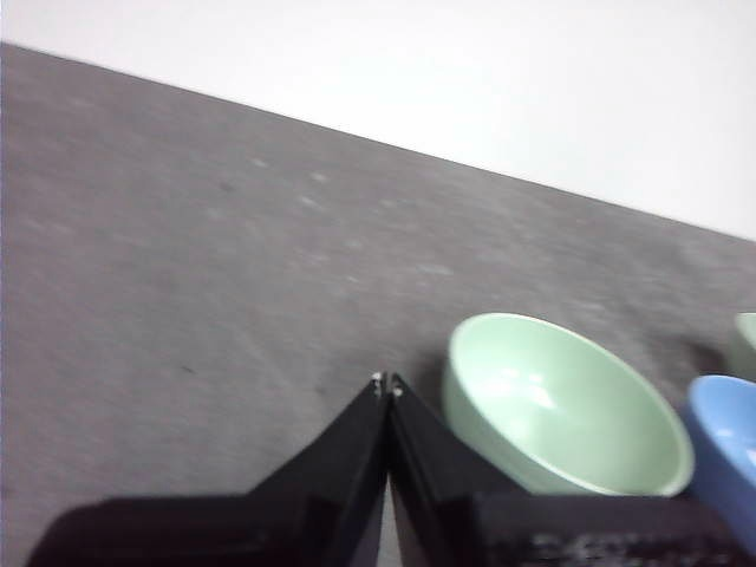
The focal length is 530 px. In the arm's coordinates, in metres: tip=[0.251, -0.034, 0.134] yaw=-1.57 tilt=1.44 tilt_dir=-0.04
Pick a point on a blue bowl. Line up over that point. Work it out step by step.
Blue bowl: pixel (721, 414)
Where the gripper would land: below the picture
Error right in the picture ~ 0.278 m
Error up in the picture ~ 0.188 m
Picture right, in the arm's axes = (cos(yaw), sin(yaw)) = (cos(-1.57), sin(-1.57)) = (0.001, -1.000)
Picture up, in the arm's axes = (-sin(yaw), cos(yaw)) = (1.000, 0.001)
Move = error right * picture right + error up * picture up = 0.278 * (0.001, -1.000) + 0.188 * (1.000, 0.001) = (0.188, -0.278) m
Goal = tip + move = (0.251, -0.034) + (0.188, -0.278) = (0.439, -0.312) m
Distance to move = sqrt(0.188**2 + (-0.278)**2) = 0.336 m
Lined up to begin with (within 0.02 m)? 0.336 >= 0.02, so no
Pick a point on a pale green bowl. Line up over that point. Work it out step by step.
Pale green bowl: pixel (541, 401)
Where the gripper would land: below the picture
Error right in the picture ~ 0.142 m
Error up in the picture ~ 0.169 m
Picture right, in the arm's axes = (cos(yaw), sin(yaw)) = (cos(-1.57), sin(-1.57)) = (0.001, -1.000)
Picture up, in the arm's axes = (-sin(yaw), cos(yaw)) = (1.000, 0.001)
Move = error right * picture right + error up * picture up = 0.142 * (0.001, -1.000) + 0.169 * (1.000, 0.001) = (0.169, -0.142) m
Goal = tip + move = (0.251, -0.034) + (0.169, -0.142) = (0.420, -0.176) m
Distance to move = sqrt(0.169**2 + (-0.142)**2) = 0.221 m
Lined up to begin with (within 0.02 m)? 0.221 >= 0.02, so no
